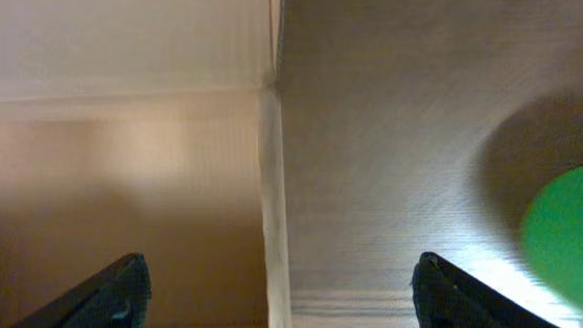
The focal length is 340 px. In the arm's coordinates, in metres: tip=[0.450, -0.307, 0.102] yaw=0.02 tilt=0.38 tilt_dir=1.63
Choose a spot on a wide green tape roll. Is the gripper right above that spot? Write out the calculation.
Wide green tape roll: pixel (569, 238)
Where the gripper would land: (288, 190)
Error right in the picture ≈ 0.143 m
Error up in the picture ≈ -0.016 m
Picture right, in the arm's axes = (cos(yaw), sin(yaw)) = (cos(0.02), sin(0.02)) = (1.000, 0.020)
Picture up, in the arm's axes = (-sin(yaw), cos(yaw)) = (-0.020, 1.000)
Move = error right × picture right + error up × picture up = 0.143 × (1.000, 0.020) + (-0.016) × (-0.020, 1.000) = (0.143, -0.013) m
Target = tip + move = (0.450, -0.307) + (0.143, -0.013) = (0.593, -0.320) m
Distance to move = √(0.143² + (-0.013)²) = 0.144 m
Lined up (within 0.02 m)? 0.144 ≥ 0.02, so no
